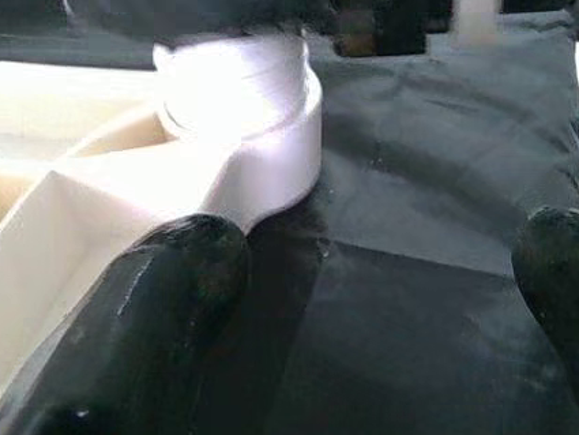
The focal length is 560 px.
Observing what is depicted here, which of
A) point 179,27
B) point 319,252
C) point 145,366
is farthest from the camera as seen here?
point 319,252

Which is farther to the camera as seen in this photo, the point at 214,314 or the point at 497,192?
the point at 497,192

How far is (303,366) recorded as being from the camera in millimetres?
149

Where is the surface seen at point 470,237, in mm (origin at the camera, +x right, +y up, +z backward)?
(58, -7, -173)

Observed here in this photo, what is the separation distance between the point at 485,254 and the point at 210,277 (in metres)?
0.11

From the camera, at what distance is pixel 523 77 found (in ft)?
0.77

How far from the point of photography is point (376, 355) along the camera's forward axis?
148 mm

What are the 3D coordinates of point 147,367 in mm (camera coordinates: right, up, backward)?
(-16, -17, -64)

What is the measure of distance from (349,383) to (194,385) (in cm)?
7.7

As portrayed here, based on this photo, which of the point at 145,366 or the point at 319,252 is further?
the point at 319,252

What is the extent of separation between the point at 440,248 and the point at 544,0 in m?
0.08

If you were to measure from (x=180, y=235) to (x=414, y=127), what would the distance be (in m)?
0.15

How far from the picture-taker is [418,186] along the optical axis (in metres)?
0.19

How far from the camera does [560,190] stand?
18.6cm

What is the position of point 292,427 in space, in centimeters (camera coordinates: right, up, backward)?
(0.1, -5.2, -13.8)

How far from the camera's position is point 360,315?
158mm

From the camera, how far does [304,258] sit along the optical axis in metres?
0.17

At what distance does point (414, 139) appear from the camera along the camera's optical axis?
21.0cm

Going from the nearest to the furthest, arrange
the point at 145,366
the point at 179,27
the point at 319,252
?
1. the point at 145,366
2. the point at 179,27
3. the point at 319,252

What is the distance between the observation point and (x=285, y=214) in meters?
0.19

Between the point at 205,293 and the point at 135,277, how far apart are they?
1.0cm

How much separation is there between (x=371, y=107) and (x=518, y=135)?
0.195ft
